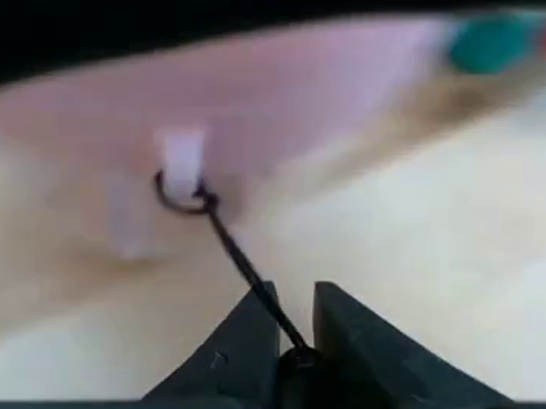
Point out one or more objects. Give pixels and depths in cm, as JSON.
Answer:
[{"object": "thin dark stick", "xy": [231, 252], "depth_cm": 14.1}]

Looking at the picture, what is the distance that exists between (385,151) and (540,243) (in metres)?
0.063

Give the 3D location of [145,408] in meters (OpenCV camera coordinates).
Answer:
(-0.009, 0.015, 0.035)

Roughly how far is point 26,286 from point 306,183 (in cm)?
8.7

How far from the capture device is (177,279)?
13.9 cm

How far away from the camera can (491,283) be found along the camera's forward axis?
0.161 meters

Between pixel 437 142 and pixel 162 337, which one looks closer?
pixel 162 337

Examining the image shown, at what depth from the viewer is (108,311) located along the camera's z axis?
0.432 feet

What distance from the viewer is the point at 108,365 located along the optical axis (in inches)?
4.96

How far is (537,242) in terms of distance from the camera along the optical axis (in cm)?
17.4

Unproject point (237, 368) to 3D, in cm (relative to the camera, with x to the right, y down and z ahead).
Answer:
(-0.5, 2.2, 6.7)

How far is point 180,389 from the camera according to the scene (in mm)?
60

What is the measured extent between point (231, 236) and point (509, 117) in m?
0.120

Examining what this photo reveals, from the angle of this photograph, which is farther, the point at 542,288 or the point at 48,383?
the point at 542,288

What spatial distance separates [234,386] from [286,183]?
0.102m

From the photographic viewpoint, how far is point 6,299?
12.8cm

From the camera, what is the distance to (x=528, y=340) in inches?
6.09
